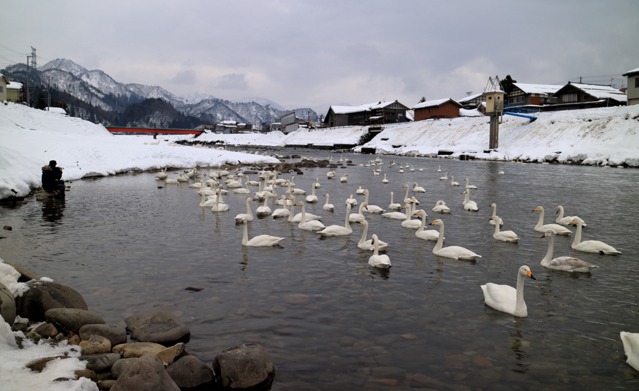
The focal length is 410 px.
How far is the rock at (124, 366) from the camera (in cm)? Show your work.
Edge pixels: (115, 378), (138, 358)
Real size ≈ 39.9 cm
Size in the image = √((138 − 115)² + (378 − 358)²) = 30 px
Depth = focal length × real size ÷ size in the image = 410 × 39.9 ÷ 30 = 545.3 cm
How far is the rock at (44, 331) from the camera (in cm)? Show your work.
Edge pixels: (34, 330), (58, 330)
Real size ≈ 35.2 cm
Size in the image = 58 − 34 = 24 px
Depth = focal length × real size ÷ size in the image = 410 × 35.2 ÷ 24 = 601.3 cm
